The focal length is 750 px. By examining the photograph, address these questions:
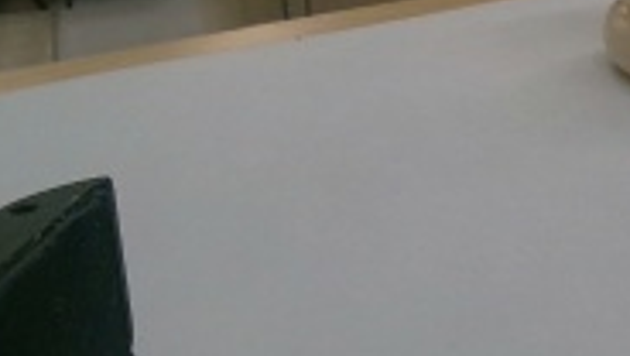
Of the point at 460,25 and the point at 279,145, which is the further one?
the point at 460,25

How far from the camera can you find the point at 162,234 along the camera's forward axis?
283mm

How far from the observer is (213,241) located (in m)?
0.276

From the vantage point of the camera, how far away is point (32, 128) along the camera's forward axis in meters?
0.382

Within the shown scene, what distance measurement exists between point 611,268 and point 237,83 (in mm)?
234

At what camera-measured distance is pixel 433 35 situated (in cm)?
44.2

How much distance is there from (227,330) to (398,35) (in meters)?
0.266

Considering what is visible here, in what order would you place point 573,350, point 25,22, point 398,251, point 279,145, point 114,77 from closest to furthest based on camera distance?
1. point 573,350
2. point 398,251
3. point 279,145
4. point 114,77
5. point 25,22

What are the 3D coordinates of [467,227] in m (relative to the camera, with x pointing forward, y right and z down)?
(0.263, 0.055, 0.018)

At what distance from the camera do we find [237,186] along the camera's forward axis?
30.9 centimetres

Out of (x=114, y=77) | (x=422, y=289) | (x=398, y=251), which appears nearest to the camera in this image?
(x=422, y=289)

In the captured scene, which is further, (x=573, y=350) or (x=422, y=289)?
(x=422, y=289)

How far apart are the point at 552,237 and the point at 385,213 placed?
0.205 ft

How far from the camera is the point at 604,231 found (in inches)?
9.86

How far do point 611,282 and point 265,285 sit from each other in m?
0.112

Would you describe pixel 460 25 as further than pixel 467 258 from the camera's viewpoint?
Yes

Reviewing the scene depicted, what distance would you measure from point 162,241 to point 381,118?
0.406ft

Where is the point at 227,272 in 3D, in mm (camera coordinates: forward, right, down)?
(257, -28, 32)

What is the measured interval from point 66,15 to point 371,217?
3.106 m

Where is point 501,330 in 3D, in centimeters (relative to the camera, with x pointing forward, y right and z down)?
(21.4, 5.5, 4.5)

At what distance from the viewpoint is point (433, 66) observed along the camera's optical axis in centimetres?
39.9

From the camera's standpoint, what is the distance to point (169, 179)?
12.59 inches

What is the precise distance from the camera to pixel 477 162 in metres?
0.304
